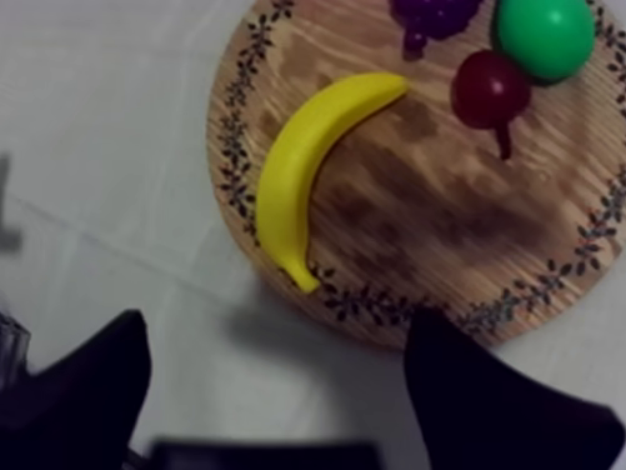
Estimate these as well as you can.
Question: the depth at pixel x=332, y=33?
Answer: 331 mm

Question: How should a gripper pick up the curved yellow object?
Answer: Close the fingers across its narrow width near the middle, then lift it gently.

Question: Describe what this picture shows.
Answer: A round wooden-looking plate on a pale surface holds a toy-like banana, a green rounded item, a dark red item with a stem and a purple bunch of grapes, with dark gripper fingers at the bottom.

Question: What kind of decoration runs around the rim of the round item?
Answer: A dark pattern of leafy vines runs around its rim.

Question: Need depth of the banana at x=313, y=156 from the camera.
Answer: 295 mm

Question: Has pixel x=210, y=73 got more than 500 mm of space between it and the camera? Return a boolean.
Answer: False

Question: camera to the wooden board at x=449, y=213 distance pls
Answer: 297 mm

